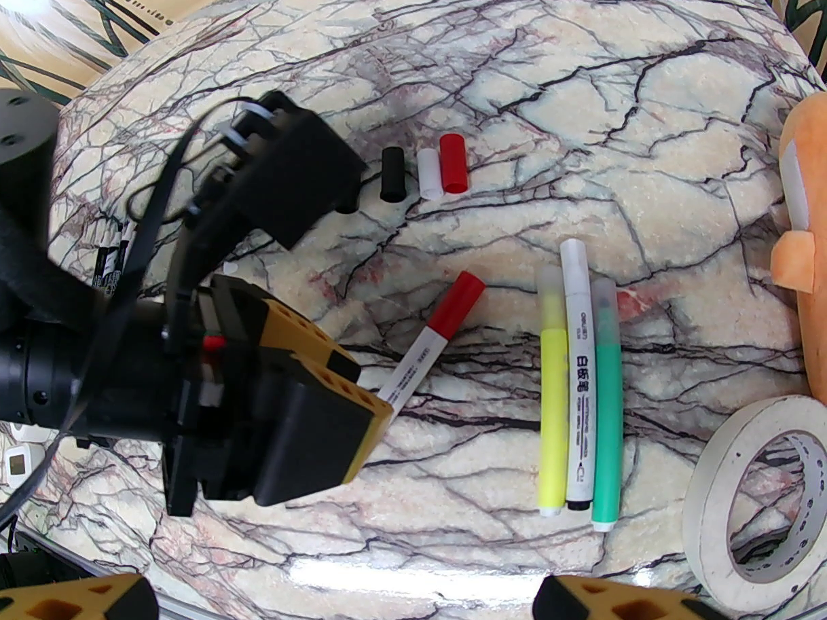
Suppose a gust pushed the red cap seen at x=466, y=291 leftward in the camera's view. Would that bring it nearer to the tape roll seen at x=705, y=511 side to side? No.
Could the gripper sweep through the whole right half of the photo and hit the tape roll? Yes.
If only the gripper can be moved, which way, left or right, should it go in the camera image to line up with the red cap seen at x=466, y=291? Right.
